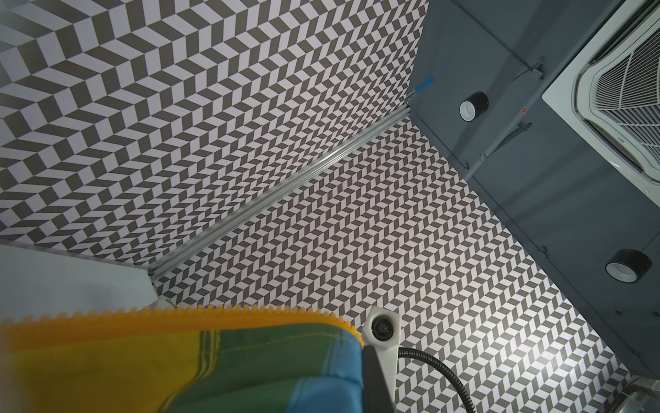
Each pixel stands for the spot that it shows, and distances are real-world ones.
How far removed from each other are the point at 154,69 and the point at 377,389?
0.469 m

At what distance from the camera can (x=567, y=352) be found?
1.933 ft

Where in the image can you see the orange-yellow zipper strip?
[179, 317]

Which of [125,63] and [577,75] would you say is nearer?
[125,63]

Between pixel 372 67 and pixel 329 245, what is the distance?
0.456 metres

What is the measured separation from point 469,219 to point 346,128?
445mm

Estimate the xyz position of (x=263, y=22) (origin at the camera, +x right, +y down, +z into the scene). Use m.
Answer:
(-0.142, -0.301, 0.368)

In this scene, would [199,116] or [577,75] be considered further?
[577,75]

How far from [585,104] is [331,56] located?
52.11 inches

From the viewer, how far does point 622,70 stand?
982 mm

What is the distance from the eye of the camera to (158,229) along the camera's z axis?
561 mm

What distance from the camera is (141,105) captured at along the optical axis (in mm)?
356

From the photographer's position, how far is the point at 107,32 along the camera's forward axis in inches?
11.13

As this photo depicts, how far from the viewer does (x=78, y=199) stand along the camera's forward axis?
0.405 metres

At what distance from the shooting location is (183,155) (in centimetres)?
45.7

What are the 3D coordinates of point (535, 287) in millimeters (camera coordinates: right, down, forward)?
(491, 157, 630)

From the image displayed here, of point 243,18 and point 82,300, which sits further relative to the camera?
point 82,300

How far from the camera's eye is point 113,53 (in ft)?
0.980
